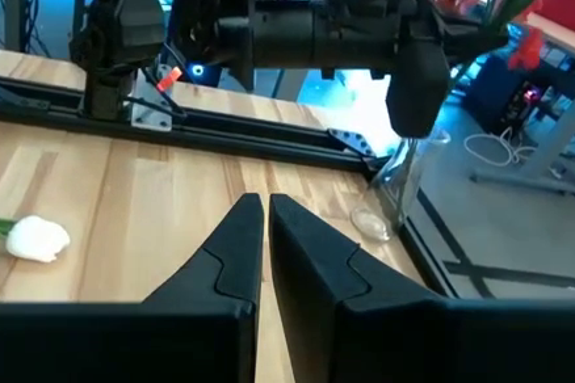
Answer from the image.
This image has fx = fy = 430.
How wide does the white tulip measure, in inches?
1.7 in
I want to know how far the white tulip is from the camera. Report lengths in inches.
It's roughly 13.9 in from the lens.
